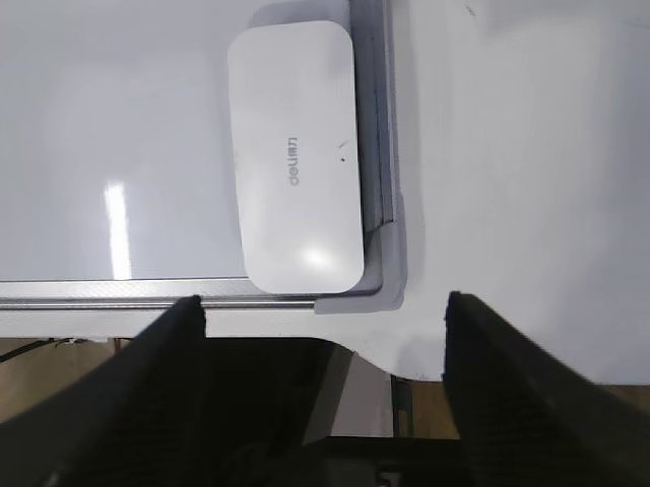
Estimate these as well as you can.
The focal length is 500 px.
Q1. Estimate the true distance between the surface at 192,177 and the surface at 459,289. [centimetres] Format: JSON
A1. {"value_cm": 16.2}

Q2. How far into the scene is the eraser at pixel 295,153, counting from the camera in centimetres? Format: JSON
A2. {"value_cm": 23.6}

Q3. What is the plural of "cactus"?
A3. Cacti or cactuses

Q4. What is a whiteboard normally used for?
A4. It is used for writing or drawing with dry-erase markers that can be wiped off.

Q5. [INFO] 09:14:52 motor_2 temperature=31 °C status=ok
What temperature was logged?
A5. 31 °C

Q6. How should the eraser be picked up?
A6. Grip it gently by its two long sides and lift it straight up off the board.

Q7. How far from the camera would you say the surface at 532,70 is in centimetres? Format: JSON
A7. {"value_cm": 25.2}

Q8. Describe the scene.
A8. A white rounded-rectangular eraser rests on the corner of a whiteboard with a metallic frame and a grey plastic corner piece. The board lies on a white tabletop, and two dark, blurry gripper fingers reach in from the bottom of the view.

